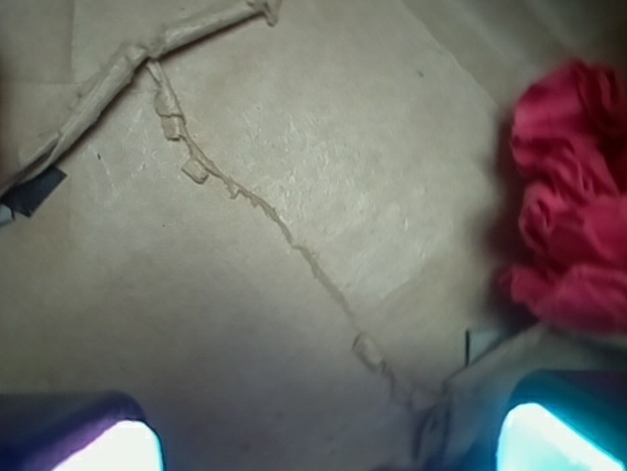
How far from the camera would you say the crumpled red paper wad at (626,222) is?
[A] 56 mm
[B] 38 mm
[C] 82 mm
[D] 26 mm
[C]

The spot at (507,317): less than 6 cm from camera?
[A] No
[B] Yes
[A]

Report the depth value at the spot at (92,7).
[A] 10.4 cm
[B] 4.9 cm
[A]

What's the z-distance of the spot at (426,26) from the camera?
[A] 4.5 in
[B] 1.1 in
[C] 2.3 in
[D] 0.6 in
[A]

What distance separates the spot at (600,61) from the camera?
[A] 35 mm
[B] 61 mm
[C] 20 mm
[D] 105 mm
[D]

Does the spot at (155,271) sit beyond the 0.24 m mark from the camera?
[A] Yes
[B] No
[B]

